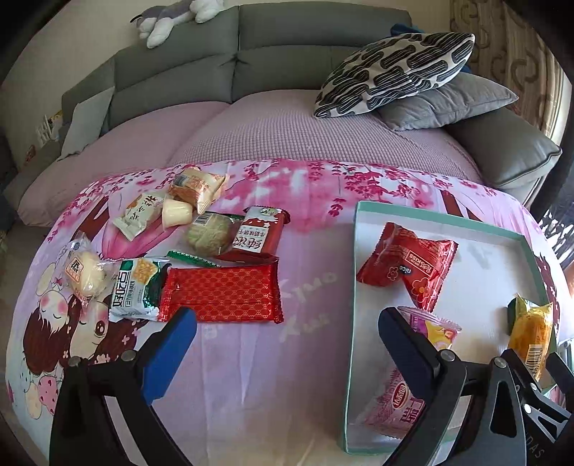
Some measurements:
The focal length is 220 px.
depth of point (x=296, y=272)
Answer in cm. I'd say 21.1 cm.
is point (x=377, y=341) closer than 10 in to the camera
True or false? True.
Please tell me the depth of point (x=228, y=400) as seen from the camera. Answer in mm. Somewhere near 140 mm.
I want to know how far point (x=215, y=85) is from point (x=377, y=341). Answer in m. Estimated: 1.001 m.
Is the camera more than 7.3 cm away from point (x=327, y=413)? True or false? True.
